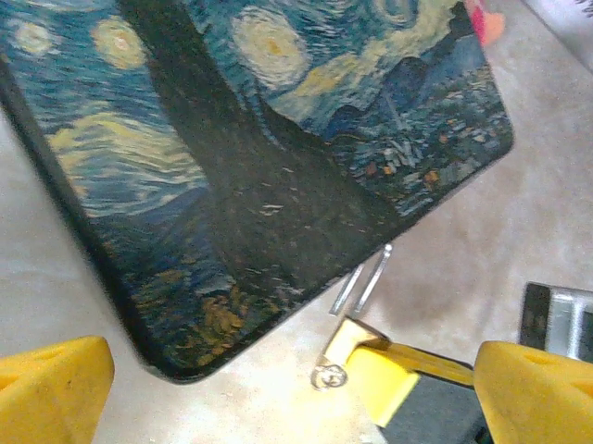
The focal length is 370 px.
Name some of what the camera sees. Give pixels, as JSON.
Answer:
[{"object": "small silvery ring", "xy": [329, 376]}]

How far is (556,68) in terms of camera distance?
0.504 metres

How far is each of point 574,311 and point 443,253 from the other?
0.468 ft

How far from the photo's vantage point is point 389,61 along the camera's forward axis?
17.1 centimetres

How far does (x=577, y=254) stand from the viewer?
0.453 metres

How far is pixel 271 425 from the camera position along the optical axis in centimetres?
20.5

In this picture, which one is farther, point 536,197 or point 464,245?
point 536,197

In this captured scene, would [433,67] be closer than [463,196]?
Yes

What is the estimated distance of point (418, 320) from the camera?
281 mm

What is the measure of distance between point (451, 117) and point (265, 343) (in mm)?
162

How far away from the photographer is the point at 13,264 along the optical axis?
0.504 ft

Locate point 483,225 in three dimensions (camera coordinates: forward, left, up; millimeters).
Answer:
(348, -185, 0)

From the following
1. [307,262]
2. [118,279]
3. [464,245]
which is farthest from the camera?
[464,245]

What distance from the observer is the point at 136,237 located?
0.355 ft

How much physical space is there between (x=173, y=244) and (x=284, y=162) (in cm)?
5.0

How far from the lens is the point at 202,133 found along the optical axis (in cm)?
12.0

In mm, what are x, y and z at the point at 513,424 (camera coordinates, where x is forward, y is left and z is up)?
(79, -49, -44)
